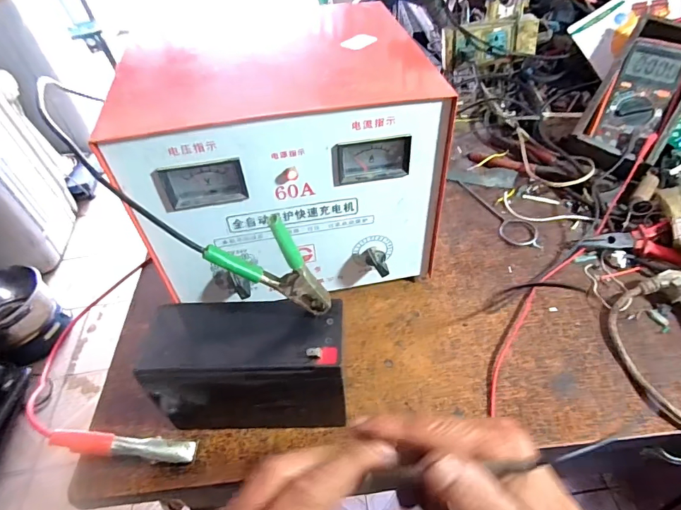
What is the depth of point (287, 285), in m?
0.304
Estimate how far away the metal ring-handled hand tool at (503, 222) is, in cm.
56.5
